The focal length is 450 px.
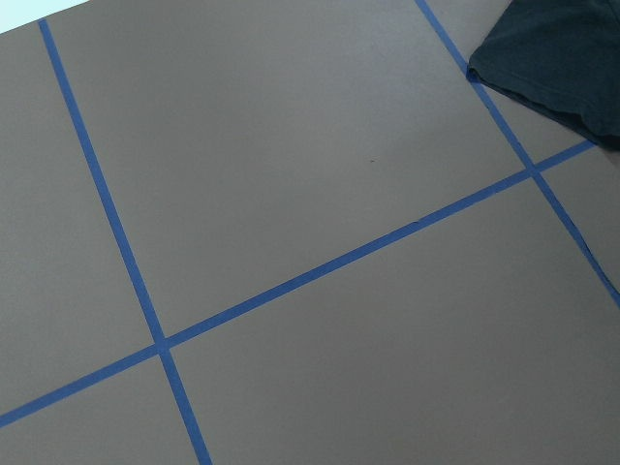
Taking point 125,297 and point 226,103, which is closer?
point 125,297

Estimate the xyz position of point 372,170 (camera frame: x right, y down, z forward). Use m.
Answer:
(0.063, -0.065, 0.459)

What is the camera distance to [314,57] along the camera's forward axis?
496mm

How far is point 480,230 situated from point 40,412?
438mm

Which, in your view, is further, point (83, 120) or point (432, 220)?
point (83, 120)

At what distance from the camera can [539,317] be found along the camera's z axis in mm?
419

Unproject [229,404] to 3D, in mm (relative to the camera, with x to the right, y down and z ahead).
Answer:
(-72, 149, 397)

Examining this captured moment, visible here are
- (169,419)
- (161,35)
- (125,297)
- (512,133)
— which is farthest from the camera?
(161,35)

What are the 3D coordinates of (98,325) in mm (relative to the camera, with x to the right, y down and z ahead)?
(-196, 84, 416)

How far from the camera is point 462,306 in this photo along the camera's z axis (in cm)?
42.2

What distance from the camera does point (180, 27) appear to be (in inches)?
19.94

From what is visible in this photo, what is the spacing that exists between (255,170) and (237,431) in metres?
0.25

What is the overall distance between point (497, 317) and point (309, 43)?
34.9 cm

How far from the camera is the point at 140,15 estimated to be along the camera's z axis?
0.51m

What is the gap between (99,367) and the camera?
0.41 metres

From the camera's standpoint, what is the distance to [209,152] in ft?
1.52

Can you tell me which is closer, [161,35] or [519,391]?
[519,391]

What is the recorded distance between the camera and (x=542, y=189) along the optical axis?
1.493 ft

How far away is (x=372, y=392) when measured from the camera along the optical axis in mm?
401

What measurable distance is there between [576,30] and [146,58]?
1.582 feet

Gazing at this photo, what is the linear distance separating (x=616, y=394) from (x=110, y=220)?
498 millimetres

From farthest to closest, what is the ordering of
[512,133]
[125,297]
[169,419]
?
[512,133]
[125,297]
[169,419]

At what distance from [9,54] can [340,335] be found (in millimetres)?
472
